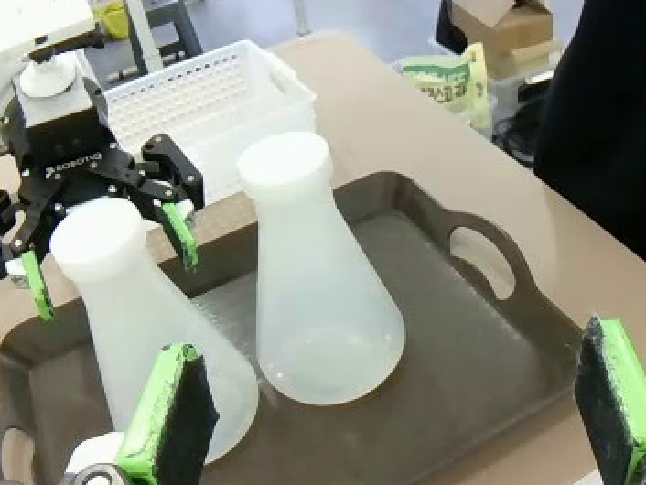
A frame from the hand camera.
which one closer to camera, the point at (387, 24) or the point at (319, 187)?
Looks like the point at (319, 187).

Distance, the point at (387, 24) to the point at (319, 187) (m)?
Looks like 2.962 m.

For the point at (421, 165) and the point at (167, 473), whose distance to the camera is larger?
The farther one is the point at (421, 165).

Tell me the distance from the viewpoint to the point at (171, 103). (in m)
Looks like 0.780 m.

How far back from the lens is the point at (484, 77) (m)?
I'd estimate 1.974 m.

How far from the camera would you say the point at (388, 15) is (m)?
Depth: 3.218 m.

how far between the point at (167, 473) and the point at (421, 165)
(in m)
approx 0.561 m

